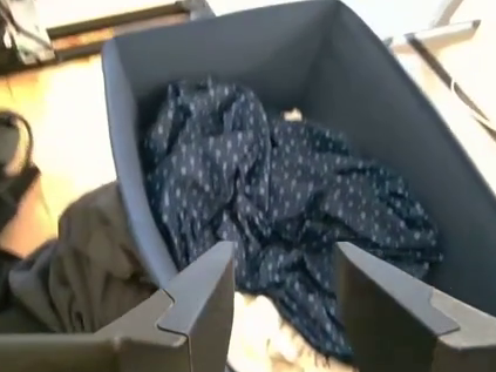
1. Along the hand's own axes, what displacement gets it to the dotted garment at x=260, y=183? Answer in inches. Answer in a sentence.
In the gripper frame, the offset from the fingertips to the dotted garment at x=260, y=183 is 0.1 inches right, 3.0 inches down and 10.9 inches forward.
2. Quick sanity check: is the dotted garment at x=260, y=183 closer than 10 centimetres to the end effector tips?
no
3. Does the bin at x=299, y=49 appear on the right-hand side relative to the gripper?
yes
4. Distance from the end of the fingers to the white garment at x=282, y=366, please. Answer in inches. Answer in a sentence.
The gap between the jaw tips and the white garment at x=282, y=366 is about 11.3 inches.
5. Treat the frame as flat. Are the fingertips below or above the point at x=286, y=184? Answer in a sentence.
In the frame, the fingertips are below the point at x=286, y=184.
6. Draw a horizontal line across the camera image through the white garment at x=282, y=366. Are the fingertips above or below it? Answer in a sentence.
In the camera image, the fingertips are above the white garment at x=282, y=366.
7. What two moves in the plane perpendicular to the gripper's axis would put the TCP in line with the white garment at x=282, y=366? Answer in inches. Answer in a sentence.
The in-plane displacement from the gripper axis to the white garment at x=282, y=366 amounts to 0.9 inches right and 8.8 inches down.
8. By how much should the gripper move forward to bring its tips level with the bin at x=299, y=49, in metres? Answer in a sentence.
Moving straight along its axis, the tool tip reaches the level of the bin at x=299, y=49 after 0.394 metres.
